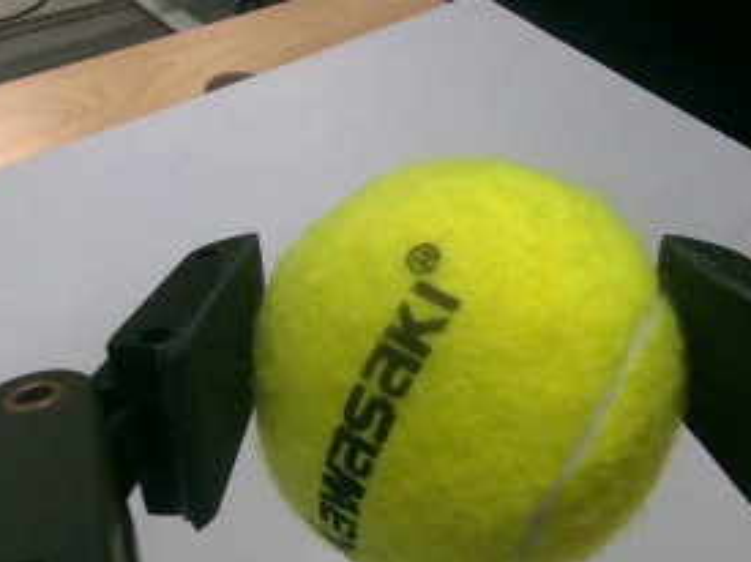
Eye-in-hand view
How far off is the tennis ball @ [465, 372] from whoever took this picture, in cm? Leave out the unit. 6.1
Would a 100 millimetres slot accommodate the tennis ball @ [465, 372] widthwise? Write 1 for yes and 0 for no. 1
